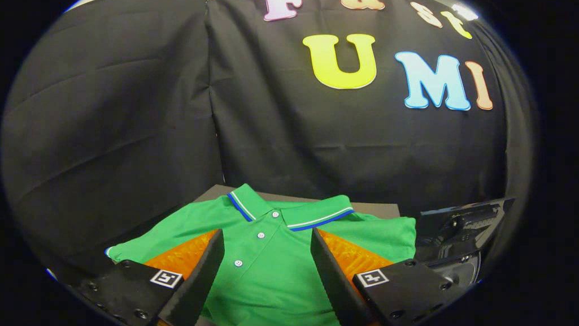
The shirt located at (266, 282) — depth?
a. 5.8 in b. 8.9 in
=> a
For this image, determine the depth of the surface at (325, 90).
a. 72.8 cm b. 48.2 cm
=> a
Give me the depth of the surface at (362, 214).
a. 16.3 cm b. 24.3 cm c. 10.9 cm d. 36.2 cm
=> b
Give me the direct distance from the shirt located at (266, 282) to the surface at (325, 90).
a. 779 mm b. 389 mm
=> a
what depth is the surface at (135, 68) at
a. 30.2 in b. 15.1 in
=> b
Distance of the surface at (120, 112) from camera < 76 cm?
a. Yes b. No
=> a
